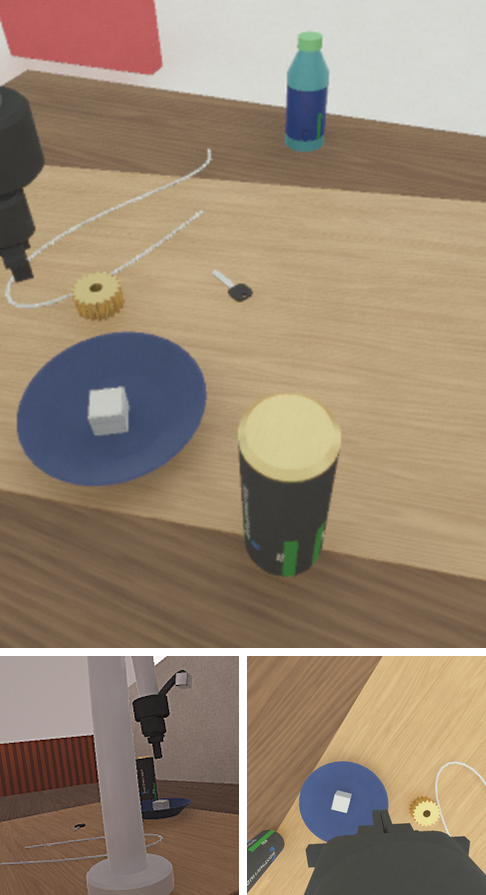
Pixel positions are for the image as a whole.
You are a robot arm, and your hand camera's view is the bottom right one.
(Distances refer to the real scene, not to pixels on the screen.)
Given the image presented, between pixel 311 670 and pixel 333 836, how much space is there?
0.897ft

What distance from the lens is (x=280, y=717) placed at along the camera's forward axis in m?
0.240

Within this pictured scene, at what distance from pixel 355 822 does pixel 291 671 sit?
0.268 m

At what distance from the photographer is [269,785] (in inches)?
10.28

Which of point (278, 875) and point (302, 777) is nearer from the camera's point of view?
point (302, 777)

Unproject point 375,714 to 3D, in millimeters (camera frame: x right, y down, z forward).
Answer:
(15, -100, 237)

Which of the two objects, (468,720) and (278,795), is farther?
(278,795)

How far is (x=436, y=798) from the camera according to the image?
260 mm

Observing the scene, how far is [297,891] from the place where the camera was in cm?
30.1

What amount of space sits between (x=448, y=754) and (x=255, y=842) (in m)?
0.350

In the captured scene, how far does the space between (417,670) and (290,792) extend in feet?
0.959

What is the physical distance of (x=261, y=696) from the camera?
23.4cm

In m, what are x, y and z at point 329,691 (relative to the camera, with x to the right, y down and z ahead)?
(-0.059, -0.134, 0.233)

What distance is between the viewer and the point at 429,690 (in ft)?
0.757

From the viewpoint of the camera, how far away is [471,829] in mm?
275

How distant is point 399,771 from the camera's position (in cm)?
25.5
